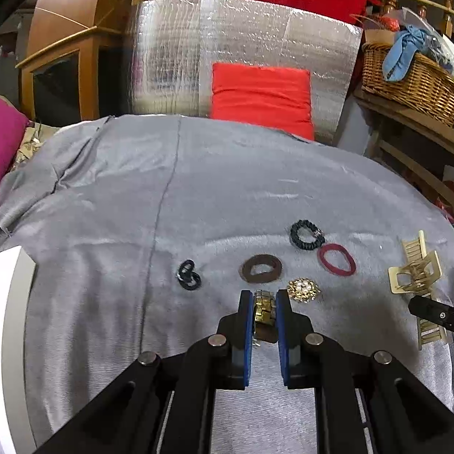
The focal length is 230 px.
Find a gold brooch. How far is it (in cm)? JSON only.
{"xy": [302, 290], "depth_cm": 25.4}
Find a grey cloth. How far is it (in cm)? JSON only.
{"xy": [121, 199], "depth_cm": 34.9}
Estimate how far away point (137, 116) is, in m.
0.522
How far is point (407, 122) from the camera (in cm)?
60.1
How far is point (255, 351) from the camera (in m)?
0.200
